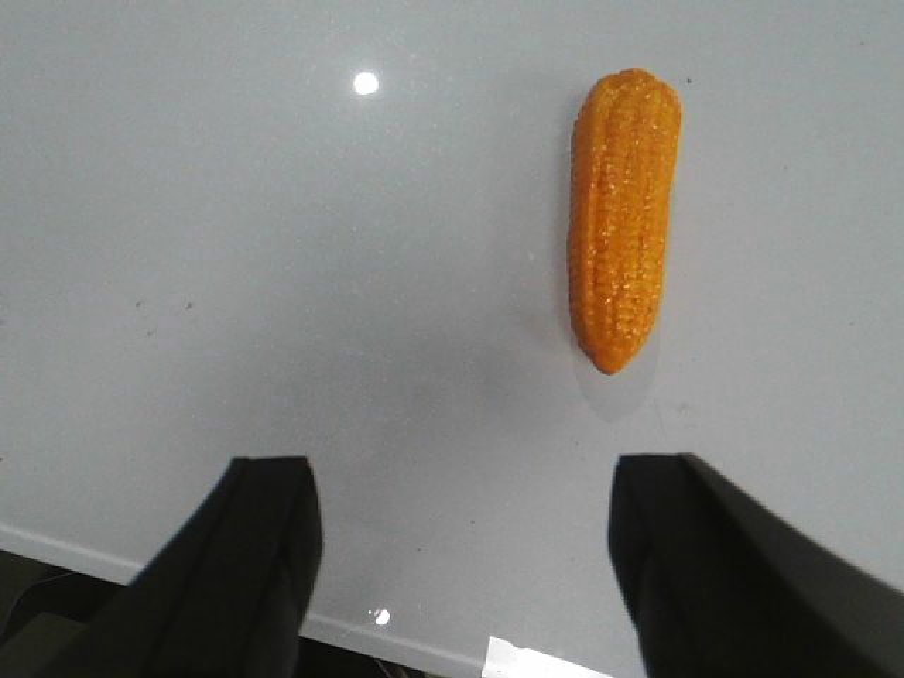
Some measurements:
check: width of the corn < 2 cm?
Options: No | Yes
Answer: No
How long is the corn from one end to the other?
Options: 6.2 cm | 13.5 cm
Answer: 13.5 cm
